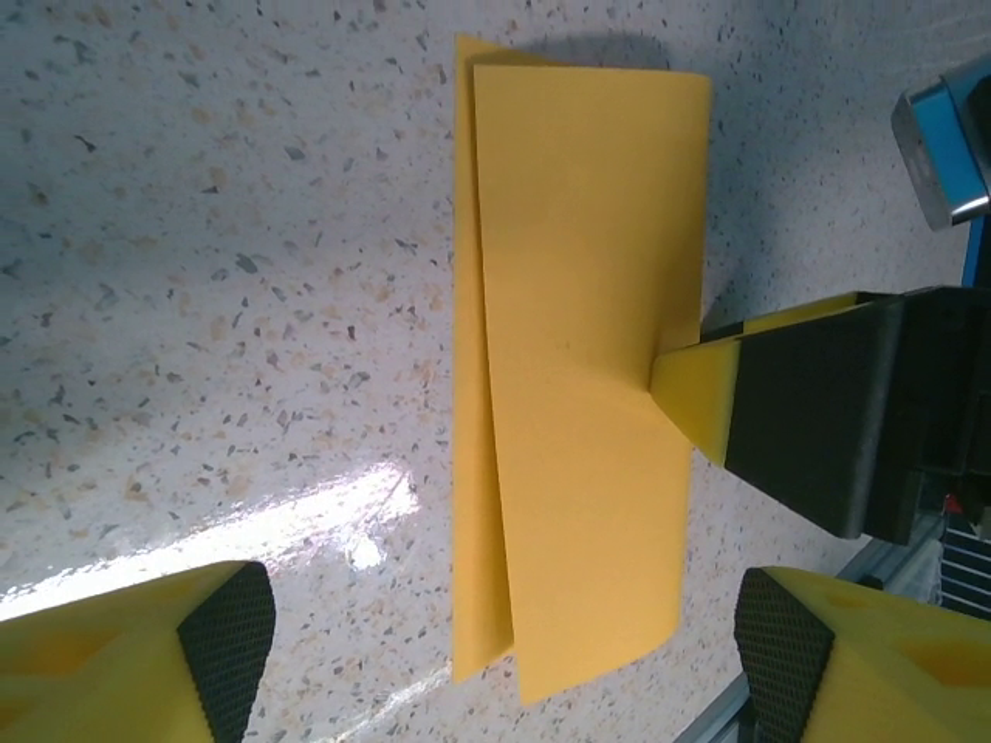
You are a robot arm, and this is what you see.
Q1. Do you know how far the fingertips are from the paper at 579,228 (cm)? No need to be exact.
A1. 12 centimeters

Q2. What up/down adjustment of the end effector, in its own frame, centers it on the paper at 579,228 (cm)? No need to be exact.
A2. up: 3 centimeters

